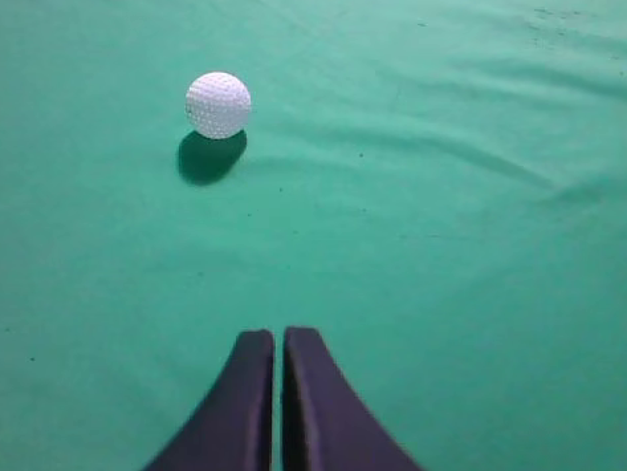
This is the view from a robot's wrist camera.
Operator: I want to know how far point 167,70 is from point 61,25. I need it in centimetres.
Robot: Approximately 10.8cm.
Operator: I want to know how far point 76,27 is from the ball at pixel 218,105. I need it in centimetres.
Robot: Approximately 18.4cm.
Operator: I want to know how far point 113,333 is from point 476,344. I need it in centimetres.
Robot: Approximately 17.3cm.
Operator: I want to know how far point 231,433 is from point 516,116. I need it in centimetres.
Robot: Approximately 35.3cm.
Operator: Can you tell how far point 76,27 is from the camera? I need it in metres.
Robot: The depth is 0.478m.
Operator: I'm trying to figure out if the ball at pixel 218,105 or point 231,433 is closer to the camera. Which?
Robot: Point 231,433, it seems.
